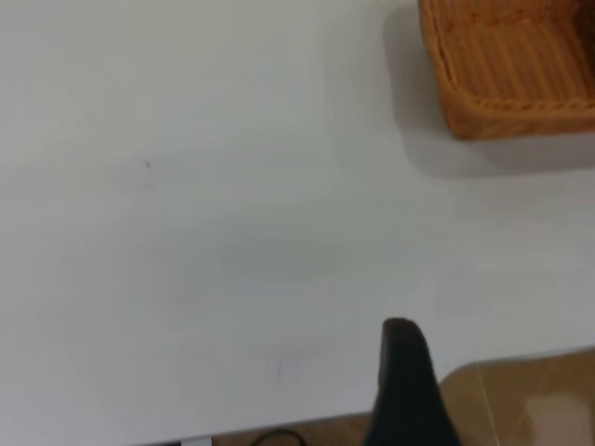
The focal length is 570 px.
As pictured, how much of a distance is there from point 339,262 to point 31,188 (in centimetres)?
26.7

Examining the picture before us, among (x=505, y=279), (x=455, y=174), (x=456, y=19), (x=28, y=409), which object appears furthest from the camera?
(x=456, y=19)

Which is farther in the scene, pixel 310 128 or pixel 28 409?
pixel 310 128

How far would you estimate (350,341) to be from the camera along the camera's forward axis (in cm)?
43.1

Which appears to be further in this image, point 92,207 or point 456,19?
point 456,19

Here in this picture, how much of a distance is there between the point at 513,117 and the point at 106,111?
34.6cm

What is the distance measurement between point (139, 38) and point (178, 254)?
23.3 cm

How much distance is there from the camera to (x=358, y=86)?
53.3 cm

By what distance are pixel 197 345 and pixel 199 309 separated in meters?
0.027

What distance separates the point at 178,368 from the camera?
1.383ft

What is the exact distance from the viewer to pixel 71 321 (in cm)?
43.6

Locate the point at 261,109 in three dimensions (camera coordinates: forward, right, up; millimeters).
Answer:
(521, -39, 111)

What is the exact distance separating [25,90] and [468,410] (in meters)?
1.014

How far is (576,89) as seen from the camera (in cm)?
51.5

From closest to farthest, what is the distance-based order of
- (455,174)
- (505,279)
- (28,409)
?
1. (28,409)
2. (505,279)
3. (455,174)

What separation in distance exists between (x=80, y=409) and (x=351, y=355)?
199 mm

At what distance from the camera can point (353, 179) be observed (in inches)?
19.31

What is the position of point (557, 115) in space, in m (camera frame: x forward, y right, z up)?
(0.412, 0.182, 0.082)

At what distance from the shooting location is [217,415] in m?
0.408

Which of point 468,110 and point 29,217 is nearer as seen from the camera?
point 468,110

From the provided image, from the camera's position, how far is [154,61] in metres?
0.543

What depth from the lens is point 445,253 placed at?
1.516ft

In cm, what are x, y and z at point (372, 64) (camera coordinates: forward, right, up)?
(54.4, 6.5, 15.8)
